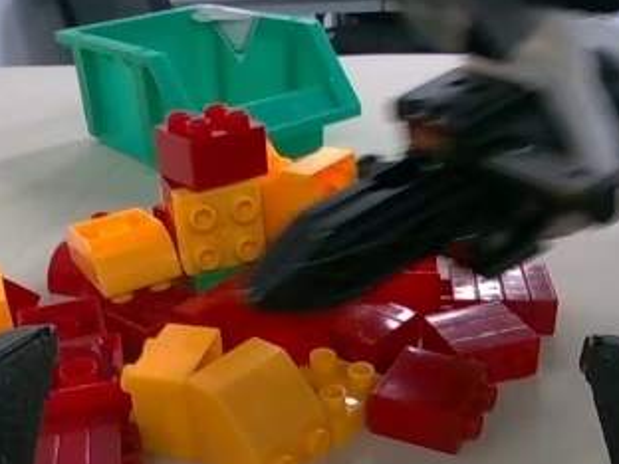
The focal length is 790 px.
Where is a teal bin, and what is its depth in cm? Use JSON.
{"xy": [122, 66], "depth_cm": 48.0}
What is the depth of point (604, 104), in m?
0.232
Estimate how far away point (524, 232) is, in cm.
24.7
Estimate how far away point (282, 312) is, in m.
0.243
